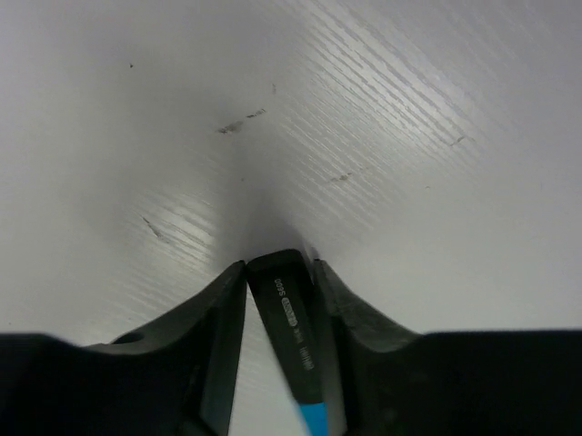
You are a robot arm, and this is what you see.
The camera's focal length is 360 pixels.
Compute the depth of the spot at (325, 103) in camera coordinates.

125 millimetres

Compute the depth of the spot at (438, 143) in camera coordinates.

134 millimetres

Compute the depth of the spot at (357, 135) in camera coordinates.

131 millimetres

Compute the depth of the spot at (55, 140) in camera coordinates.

124 millimetres

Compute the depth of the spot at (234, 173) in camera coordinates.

134 millimetres

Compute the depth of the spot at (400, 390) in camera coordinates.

35 millimetres

